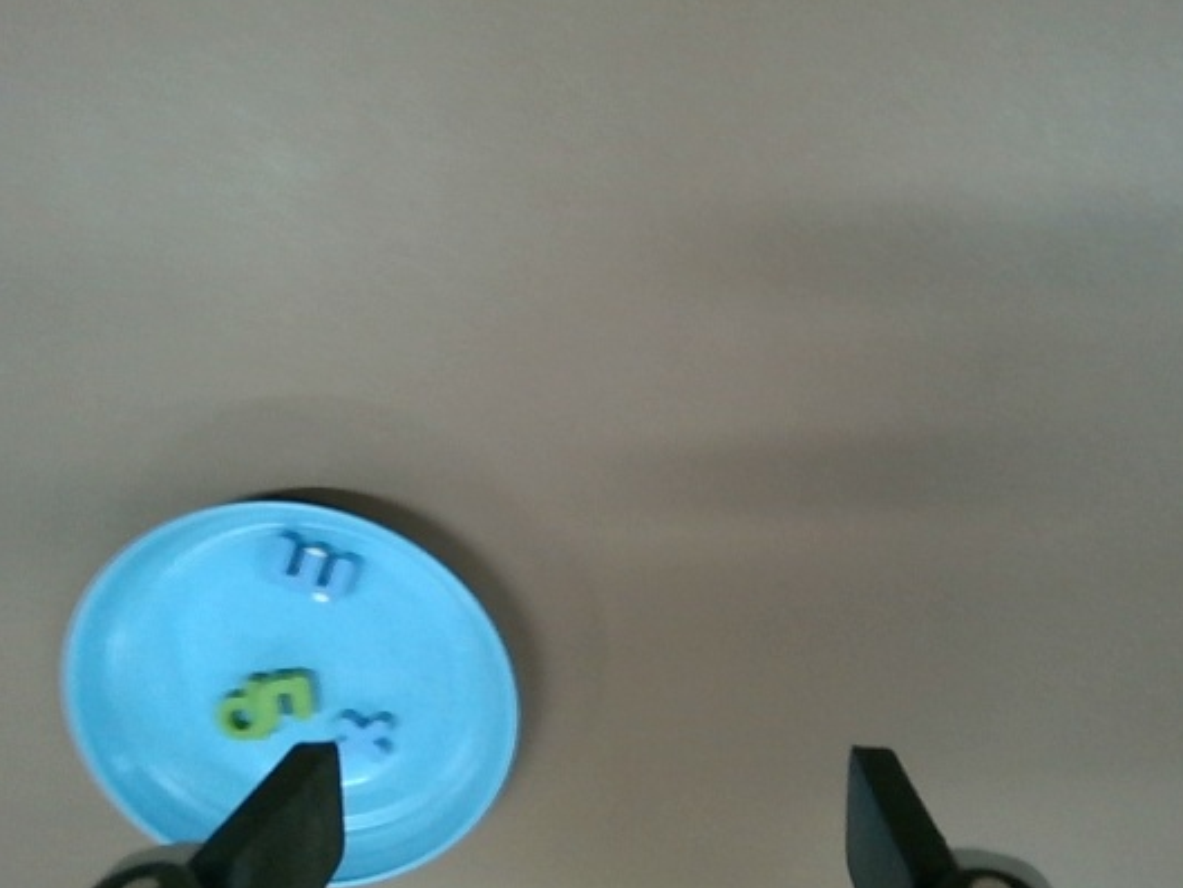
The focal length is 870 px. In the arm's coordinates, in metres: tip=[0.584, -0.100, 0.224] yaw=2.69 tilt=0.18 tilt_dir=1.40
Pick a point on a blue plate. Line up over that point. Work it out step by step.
Blue plate: pixel (256, 627)
Where the gripper would land: (598, 473)
Error right in the picture ≈ -0.160 m
Error up in the picture ≈ -0.069 m
Picture right, in the arm's axes = (cos(yaw), sin(yaw)) = (cos(2.69), sin(2.69)) = (-0.900, 0.436)
Picture up, in the arm's axes = (-sin(yaw), cos(yaw)) = (-0.436, -0.900)
Move = error right × picture right + error up × picture up = -0.160 × (-0.900, 0.436) + (-0.069) × (-0.436, -0.900) = (0.174, -0.008) m
Goal = tip + move = (0.584, -0.100) + (0.174, -0.008) = (0.758, -0.108) m
Length of the move = √(0.174² + (-0.008)²) = 0.174 m
Lined up before the move (within 0.02 m)? 0.174 ≥ 0.02, so no
